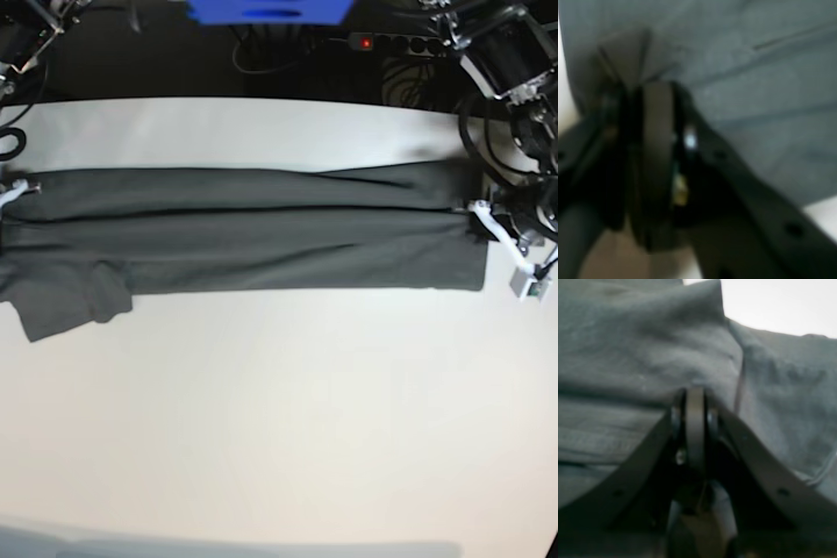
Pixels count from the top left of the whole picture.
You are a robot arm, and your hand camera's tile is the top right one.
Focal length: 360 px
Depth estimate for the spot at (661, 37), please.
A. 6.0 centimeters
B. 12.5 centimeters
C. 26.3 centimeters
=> B
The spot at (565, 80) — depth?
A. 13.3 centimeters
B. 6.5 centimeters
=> A
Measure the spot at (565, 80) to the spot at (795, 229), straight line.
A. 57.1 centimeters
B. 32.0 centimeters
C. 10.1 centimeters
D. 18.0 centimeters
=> C
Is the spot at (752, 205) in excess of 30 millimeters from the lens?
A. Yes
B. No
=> A
